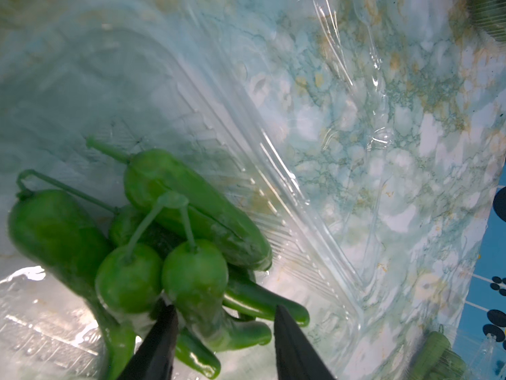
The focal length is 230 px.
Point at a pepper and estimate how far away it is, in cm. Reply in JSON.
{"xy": [157, 173], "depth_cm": 8.2}
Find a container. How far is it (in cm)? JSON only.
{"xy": [114, 70], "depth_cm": 9.6}
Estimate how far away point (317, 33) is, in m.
0.145
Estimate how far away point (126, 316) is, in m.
0.081
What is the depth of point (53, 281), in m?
0.098
